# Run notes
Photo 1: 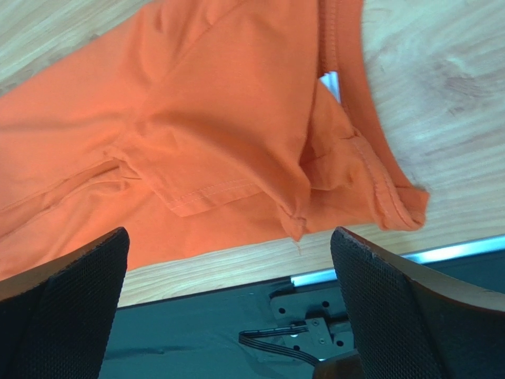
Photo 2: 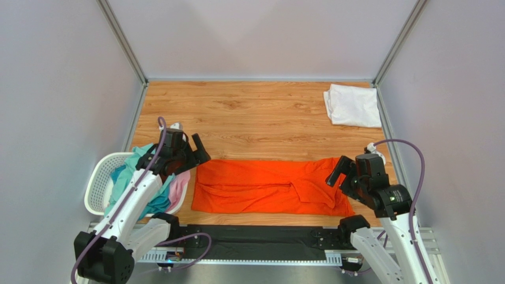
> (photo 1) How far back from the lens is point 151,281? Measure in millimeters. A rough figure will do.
355
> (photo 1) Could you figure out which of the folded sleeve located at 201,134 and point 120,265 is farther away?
folded sleeve located at 201,134
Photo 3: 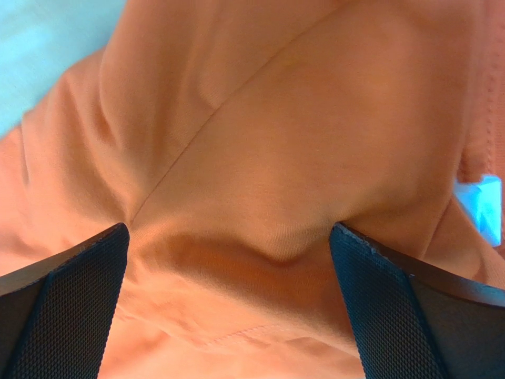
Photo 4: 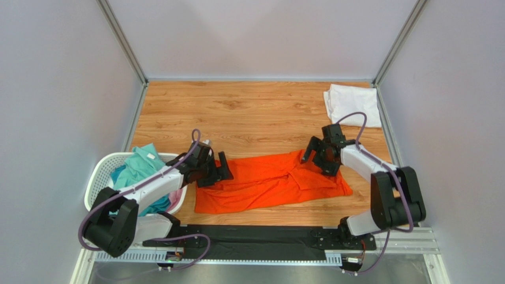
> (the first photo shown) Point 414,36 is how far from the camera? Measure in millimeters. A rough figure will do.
232
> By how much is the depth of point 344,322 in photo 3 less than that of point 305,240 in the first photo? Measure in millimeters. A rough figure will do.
153
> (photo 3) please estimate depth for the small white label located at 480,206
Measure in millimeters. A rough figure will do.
127
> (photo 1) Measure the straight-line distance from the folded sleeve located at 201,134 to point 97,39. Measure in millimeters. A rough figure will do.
135
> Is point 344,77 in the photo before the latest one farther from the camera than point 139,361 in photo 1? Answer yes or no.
no
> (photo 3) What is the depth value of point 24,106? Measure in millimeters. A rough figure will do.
160
